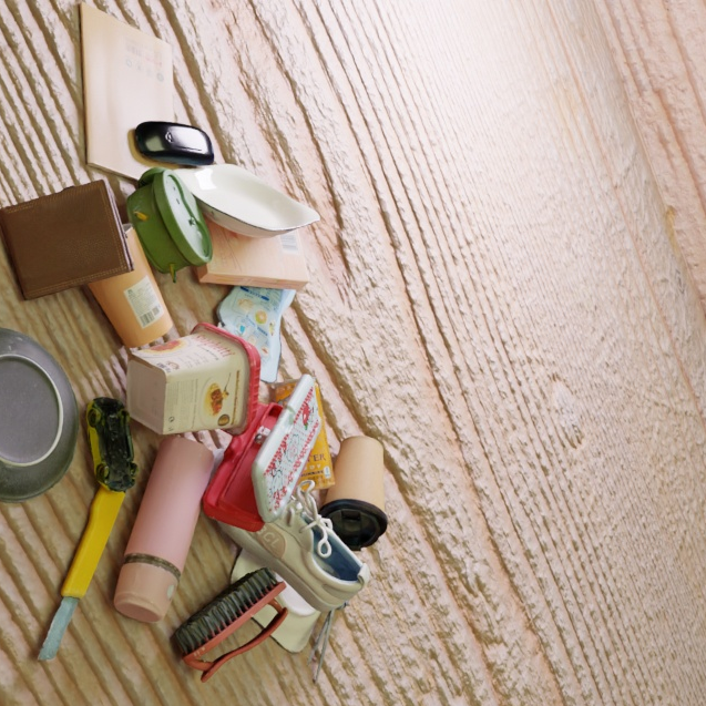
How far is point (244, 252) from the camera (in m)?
1.286
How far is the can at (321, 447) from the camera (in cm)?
132.4
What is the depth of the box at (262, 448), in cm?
115.5
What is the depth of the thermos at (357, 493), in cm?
136.8
